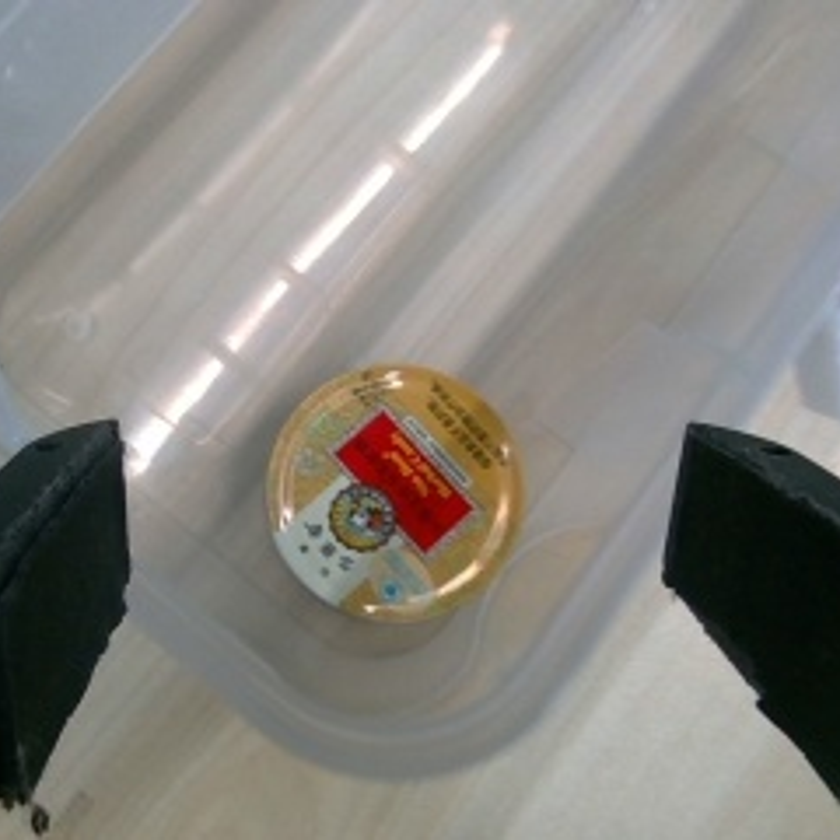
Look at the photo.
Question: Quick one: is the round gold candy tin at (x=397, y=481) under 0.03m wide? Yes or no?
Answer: No.

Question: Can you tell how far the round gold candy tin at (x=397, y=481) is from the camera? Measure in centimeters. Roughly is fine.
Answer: 21cm.

